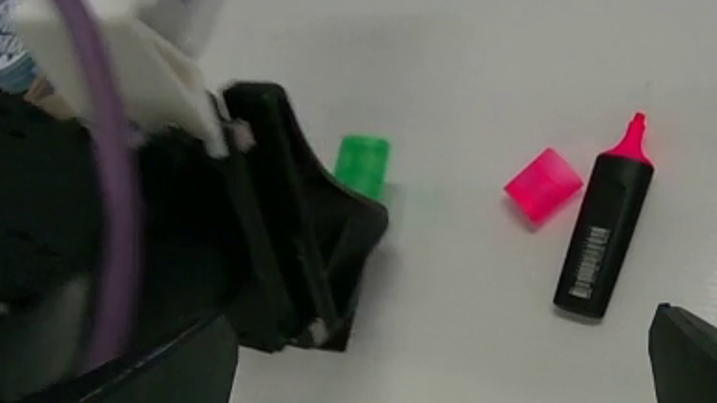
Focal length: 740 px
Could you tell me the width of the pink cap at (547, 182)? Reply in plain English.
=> Somewhere near 30 millimeters.
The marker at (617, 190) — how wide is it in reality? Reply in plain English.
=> 25 millimeters, roughly.
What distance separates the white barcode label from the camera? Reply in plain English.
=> It's roughly 325 millimeters from the lens.
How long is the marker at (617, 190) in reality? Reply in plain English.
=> Roughly 98 millimeters.
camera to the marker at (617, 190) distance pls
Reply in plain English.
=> I'd estimate 328 millimeters.
